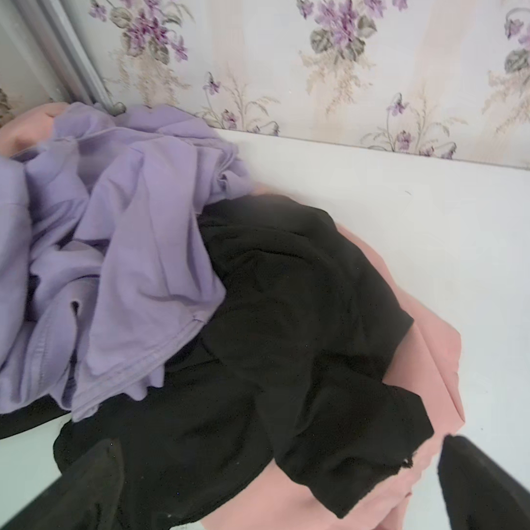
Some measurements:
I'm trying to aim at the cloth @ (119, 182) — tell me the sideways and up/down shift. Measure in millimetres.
Needs 136 mm to the left and 25 mm up to point at the cloth @ (119, 182).

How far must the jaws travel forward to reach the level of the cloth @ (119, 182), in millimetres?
Around 221 mm to go.

